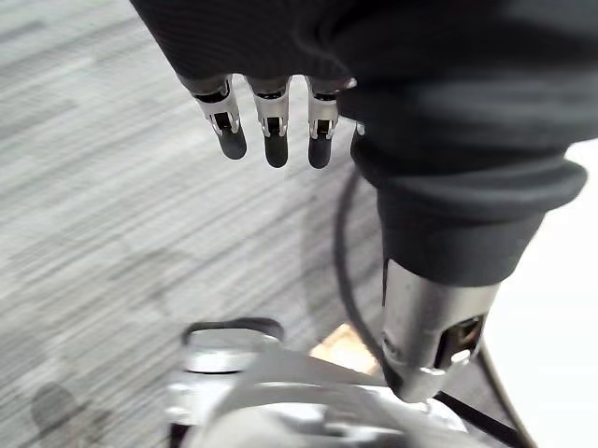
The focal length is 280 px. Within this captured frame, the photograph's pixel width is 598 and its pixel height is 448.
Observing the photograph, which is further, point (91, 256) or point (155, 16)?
point (91, 256)

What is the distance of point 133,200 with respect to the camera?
525mm

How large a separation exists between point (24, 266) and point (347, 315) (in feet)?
1.902

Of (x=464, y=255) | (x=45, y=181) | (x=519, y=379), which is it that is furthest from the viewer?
(x=45, y=181)

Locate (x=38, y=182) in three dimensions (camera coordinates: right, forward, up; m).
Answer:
(-0.470, 0.494, 0.088)

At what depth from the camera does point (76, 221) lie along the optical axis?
500 millimetres

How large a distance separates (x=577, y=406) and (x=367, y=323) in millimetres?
356

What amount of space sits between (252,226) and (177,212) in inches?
5.61

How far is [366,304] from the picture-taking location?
0.588 m

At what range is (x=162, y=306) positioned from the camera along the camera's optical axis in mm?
512

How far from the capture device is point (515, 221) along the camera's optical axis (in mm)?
57

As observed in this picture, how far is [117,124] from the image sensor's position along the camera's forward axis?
534mm

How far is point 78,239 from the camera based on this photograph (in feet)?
1.631

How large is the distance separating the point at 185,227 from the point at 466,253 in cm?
54.8

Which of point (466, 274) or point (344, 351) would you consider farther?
point (344, 351)

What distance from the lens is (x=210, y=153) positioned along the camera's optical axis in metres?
0.565

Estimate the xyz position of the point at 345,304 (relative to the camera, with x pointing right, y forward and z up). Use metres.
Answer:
(0.078, 0.579, -0.148)

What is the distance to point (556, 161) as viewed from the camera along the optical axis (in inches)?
2.05

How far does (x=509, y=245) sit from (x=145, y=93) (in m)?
0.668

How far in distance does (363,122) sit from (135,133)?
0.608 meters

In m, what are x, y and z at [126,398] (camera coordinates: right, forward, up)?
(-0.307, 0.482, -0.282)

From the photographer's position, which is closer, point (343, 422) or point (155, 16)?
point (155, 16)

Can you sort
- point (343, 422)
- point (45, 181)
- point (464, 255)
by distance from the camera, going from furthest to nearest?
point (45, 181), point (343, 422), point (464, 255)
